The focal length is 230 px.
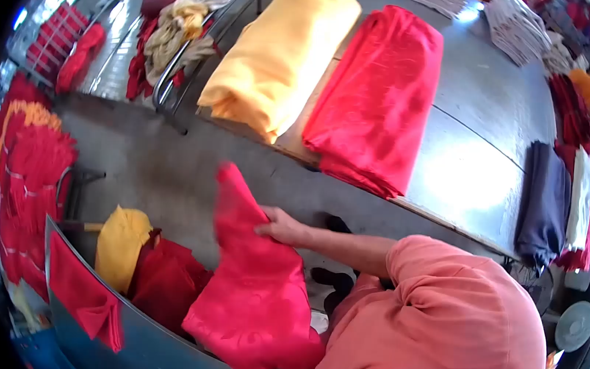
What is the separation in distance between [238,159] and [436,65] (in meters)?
1.17

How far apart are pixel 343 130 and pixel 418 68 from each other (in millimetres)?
354

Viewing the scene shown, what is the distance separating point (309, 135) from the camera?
0.57m

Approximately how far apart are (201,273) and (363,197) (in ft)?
3.19

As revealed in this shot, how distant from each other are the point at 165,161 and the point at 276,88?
3.834 feet

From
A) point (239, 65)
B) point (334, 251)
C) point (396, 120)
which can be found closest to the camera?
point (334, 251)

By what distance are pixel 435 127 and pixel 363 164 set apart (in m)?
0.33

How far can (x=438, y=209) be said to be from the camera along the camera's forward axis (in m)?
0.59

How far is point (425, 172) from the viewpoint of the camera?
1.996ft

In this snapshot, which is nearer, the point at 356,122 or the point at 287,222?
the point at 287,222

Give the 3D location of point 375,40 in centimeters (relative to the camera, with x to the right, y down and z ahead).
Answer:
(26.1, -49.5, 62.5)

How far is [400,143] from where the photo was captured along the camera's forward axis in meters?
0.55

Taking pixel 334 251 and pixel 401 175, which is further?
pixel 401 175

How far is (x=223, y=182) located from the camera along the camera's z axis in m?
0.52

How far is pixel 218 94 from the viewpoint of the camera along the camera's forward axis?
51.6 cm

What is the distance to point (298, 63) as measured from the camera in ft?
1.69

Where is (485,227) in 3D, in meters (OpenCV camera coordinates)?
(0.656, 0.151, 0.572)

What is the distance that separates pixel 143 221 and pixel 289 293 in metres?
1.12

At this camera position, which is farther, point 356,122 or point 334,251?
point 356,122

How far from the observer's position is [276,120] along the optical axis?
0.52 m

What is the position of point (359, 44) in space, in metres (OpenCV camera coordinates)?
(0.204, -0.478, 0.641)

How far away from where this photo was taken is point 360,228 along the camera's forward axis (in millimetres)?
1280

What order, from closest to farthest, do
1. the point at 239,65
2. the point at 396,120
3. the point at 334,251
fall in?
the point at 334,251, the point at 239,65, the point at 396,120
